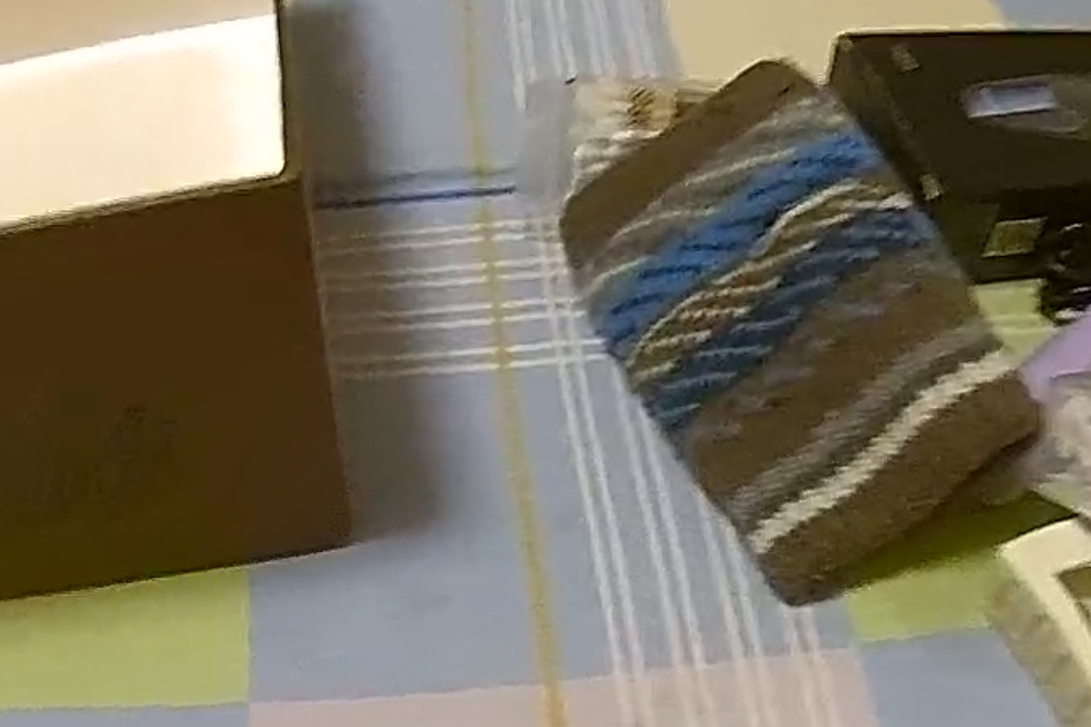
Moving the knitted sock over to the black shaver box @ (1020, 135) requires a horizontal shift in the frame to the right.
Sliding the black shaver box @ (1020, 135) over to the knitted sock would move it in the image in this vertical direction: down.
